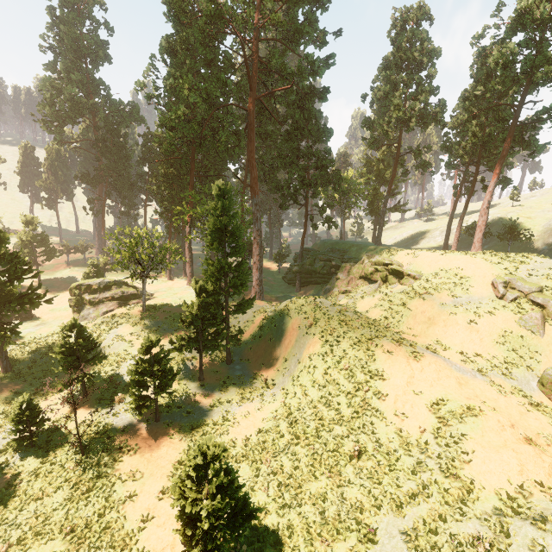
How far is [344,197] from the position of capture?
157 ft

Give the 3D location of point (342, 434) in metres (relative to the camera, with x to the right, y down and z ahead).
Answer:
(3.82, 9.04, 15.77)

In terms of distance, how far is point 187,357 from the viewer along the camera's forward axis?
86.6 feet

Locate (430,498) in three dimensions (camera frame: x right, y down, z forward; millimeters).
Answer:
(6552, 9398, 11680)

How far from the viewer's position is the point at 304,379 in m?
20.3

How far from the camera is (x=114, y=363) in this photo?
24.5 meters

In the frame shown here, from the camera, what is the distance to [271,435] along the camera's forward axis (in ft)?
56.8

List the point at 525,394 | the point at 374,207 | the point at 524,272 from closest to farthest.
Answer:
the point at 525,394, the point at 524,272, the point at 374,207

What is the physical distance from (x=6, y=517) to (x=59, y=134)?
76.4m

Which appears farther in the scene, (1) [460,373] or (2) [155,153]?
(2) [155,153]

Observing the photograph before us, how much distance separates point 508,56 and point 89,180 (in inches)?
2684

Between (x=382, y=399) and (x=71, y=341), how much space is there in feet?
98.8

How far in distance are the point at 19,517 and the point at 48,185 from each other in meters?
78.5

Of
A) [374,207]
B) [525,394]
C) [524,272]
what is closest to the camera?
[525,394]

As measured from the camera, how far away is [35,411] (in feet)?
52.7

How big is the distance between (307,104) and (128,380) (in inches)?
1485

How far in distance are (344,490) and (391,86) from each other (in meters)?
43.9

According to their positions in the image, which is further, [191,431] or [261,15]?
[261,15]

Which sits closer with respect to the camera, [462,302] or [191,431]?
[191,431]

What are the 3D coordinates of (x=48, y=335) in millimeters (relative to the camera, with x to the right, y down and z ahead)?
(-25012, 6597, 30375)

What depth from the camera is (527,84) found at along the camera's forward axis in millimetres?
26062

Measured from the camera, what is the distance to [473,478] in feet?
39.1

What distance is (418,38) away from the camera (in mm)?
33969
